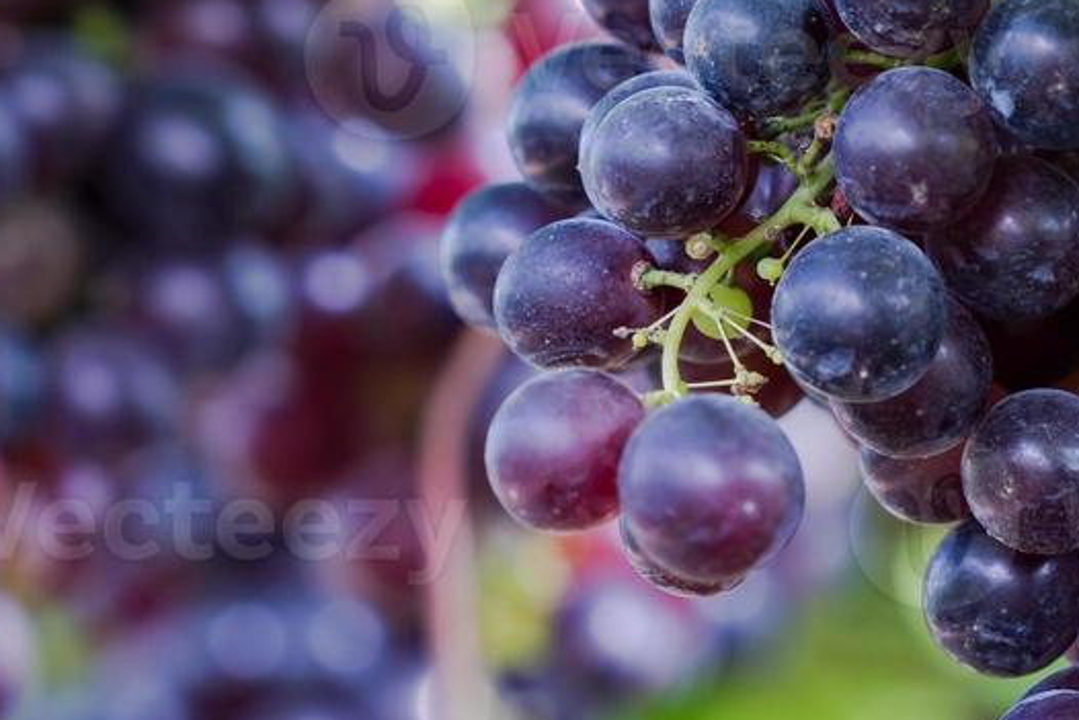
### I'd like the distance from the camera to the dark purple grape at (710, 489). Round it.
In camera coordinates, the dark purple grape at (710, 489) has a depth of 31 cm.

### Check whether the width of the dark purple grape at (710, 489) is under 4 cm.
Yes.

